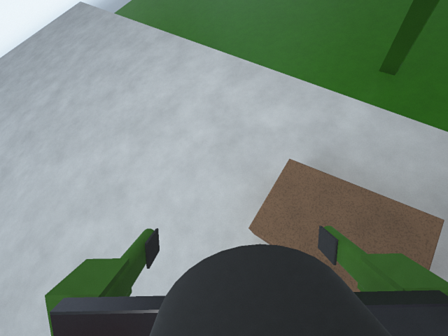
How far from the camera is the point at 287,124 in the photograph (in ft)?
0.848

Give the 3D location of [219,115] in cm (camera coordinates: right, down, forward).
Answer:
(-0.7, -8.6, 30.3)

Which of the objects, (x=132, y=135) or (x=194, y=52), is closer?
(x=132, y=135)

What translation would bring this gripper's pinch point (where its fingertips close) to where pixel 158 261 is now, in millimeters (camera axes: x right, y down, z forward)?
(-89, 70, 111)

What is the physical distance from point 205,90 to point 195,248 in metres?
0.269

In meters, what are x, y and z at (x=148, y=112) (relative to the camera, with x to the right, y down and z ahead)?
(-0.148, -0.107, 0.360)

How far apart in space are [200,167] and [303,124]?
154 millimetres

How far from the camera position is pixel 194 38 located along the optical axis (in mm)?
2085

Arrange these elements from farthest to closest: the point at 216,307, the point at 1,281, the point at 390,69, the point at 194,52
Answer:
1. the point at 390,69
2. the point at 194,52
3. the point at 1,281
4. the point at 216,307

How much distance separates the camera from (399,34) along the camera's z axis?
1.014 meters

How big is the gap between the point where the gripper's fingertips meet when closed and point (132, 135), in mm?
310

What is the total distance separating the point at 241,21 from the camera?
6.485 feet

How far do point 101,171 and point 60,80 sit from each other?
450 mm

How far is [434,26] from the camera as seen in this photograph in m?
1.254

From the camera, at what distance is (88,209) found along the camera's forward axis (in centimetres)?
29.0

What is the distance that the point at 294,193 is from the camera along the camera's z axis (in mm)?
172

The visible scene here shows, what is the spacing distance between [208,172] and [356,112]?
209 millimetres

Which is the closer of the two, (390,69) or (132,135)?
(132,135)

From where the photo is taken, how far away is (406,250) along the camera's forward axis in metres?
0.133

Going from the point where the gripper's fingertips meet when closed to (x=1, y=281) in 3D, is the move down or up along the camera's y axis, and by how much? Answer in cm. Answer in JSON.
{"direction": "down", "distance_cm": 12.6}

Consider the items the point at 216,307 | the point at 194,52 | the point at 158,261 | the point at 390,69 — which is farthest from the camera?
the point at 390,69

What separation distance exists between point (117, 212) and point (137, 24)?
0.613 meters

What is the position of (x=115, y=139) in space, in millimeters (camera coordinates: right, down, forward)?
(-205, -54, 350)

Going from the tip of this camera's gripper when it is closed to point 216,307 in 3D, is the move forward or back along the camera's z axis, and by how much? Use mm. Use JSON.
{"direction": "back", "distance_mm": 78}

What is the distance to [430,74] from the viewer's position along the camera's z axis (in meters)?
1.105

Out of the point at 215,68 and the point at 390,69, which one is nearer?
the point at 215,68

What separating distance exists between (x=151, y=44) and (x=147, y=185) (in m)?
0.423
